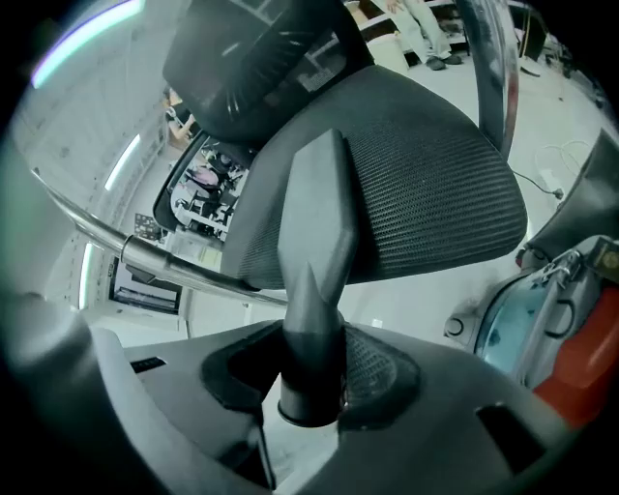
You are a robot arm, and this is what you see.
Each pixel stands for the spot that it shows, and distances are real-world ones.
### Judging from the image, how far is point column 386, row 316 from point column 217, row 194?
2.55 m

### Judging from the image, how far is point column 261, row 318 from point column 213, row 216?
1.99 m

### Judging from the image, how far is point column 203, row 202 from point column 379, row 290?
2.37 m

